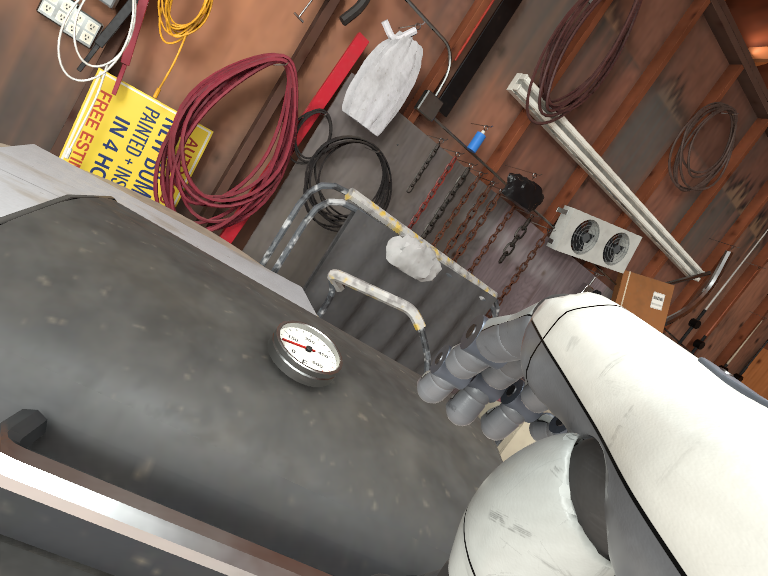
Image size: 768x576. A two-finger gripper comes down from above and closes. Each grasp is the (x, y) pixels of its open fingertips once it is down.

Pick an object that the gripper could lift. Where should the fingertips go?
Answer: [[261, 332], [339, 386]]

